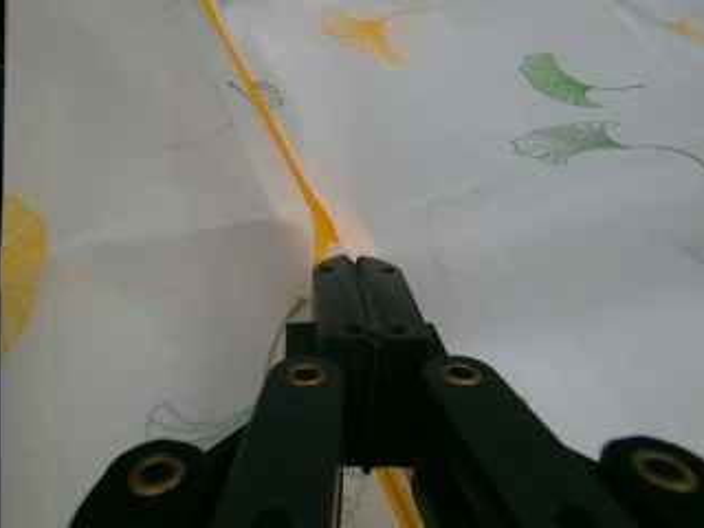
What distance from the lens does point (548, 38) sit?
0.272m

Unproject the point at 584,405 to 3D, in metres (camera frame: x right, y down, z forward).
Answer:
(0.075, 0.046, 0.161)

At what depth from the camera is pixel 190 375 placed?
134 millimetres

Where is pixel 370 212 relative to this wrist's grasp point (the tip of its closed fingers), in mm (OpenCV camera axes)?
(8, -27, 81)

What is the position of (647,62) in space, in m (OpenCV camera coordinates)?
(0.160, -0.109, 0.272)

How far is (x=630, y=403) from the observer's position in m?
0.163

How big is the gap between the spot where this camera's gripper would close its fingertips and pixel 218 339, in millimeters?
55

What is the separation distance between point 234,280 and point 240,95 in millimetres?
97

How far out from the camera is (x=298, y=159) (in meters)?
0.199

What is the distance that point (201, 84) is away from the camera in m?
0.208

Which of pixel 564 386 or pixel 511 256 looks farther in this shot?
pixel 511 256

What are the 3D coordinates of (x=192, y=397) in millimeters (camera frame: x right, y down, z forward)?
(-44, 37, 129)

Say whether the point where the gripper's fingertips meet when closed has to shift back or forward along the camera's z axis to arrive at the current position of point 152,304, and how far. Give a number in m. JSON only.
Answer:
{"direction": "forward", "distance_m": 0.033}

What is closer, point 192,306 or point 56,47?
point 192,306

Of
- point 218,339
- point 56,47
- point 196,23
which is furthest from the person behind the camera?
point 196,23

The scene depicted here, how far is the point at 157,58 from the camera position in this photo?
212mm

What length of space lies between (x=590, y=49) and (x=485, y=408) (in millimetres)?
275

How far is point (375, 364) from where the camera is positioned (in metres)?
0.070

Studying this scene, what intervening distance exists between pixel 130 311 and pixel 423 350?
0.106 metres

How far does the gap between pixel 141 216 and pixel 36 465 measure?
0.085 meters

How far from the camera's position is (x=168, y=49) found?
0.713 feet

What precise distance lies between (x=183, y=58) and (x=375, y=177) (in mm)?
107

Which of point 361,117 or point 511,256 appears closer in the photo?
point 511,256

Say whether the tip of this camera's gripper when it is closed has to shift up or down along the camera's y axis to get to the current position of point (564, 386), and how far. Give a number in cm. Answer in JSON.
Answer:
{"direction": "down", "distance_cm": 3.4}

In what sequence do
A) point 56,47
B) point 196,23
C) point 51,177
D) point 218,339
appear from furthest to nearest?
1. point 196,23
2. point 56,47
3. point 51,177
4. point 218,339

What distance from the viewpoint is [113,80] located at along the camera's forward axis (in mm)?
200

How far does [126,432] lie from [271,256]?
0.074m
